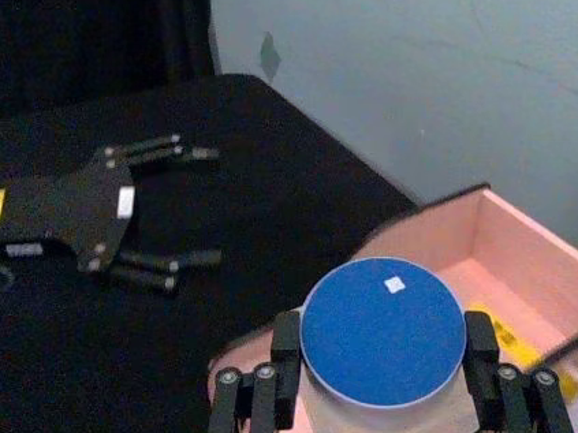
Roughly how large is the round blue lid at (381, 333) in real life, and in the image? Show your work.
True size ≈ 4.5 cm
Edge pixels: (301, 333), (463, 333)
Apparent size = 463 − 301 = 162 px
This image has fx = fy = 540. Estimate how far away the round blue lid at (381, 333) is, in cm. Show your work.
Distance = focal length × true size / apparent size = 540 × 4.5 / 162 = 15.0 cm
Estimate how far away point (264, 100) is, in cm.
75.6
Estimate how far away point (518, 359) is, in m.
0.290
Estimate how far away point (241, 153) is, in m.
0.632
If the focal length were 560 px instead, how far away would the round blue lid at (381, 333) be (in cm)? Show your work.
Distance = focal length × true size / apparent size = 560 × 4.5 / 162 = 15.6 cm
